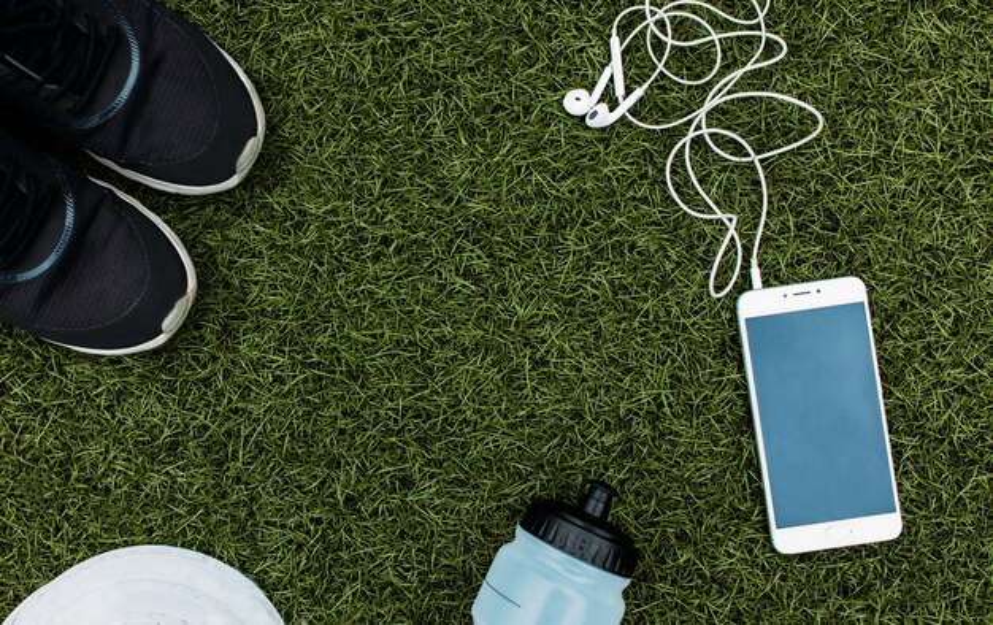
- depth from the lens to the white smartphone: 0.632 m.
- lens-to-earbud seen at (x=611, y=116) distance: 0.636 m.
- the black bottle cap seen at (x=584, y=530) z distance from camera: 0.586 m.
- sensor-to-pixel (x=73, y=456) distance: 0.644 m.
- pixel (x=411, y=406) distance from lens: 0.646 m.
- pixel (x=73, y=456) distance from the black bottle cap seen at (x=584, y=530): 0.302 m.
